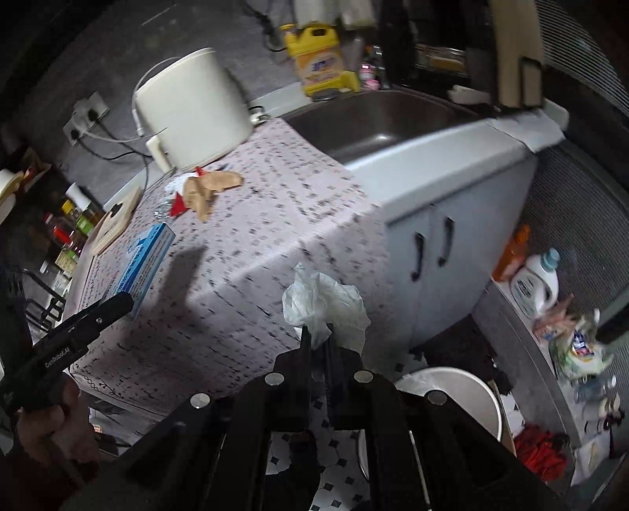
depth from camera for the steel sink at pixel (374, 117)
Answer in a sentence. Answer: The steel sink at pixel (374, 117) lies at roughly 53.8 centimeters from the camera.
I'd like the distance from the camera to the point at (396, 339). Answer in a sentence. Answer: The point at (396, 339) lies at roughly 69.2 centimeters from the camera.
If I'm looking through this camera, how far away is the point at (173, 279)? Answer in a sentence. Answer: The camera's distance to the point at (173, 279) comes out to 28.2 centimeters.
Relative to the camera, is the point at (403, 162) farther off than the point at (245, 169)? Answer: nope
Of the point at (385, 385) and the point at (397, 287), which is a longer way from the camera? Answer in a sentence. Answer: Ranking the point at (385, 385) and the point at (397, 287) by depth, the farther comes out as the point at (397, 287).
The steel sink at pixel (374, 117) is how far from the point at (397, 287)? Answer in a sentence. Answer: The straight-line distance between the point at (397, 287) and the steel sink at pixel (374, 117) is 45.0 centimeters.
